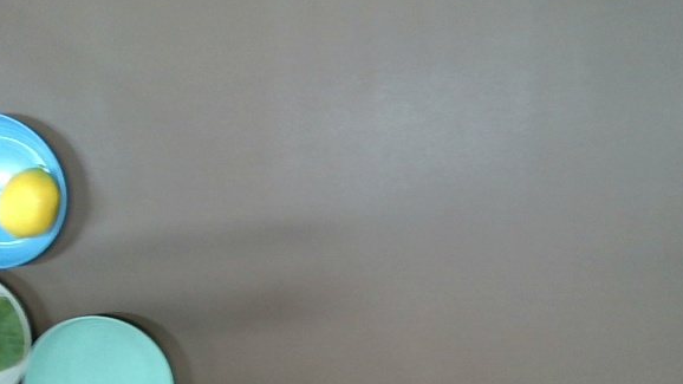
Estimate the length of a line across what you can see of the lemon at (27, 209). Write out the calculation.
Physical size ≈ 8.1 cm
Edges: (27, 169), (27, 236)
Size in pixels = 236 − 169 = 67 px
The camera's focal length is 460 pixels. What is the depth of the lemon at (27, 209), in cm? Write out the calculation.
Depth = focal length × physical size / size in pixels = 460 × 8.1 / 67 = 55.6 cm
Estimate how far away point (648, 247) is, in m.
0.594
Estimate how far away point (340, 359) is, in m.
0.621
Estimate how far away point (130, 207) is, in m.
0.593
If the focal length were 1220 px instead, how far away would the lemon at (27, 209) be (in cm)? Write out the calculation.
Depth = focal length × physical size / size in pixels = 1220 × 8.1 / 67 = 147.5 cm
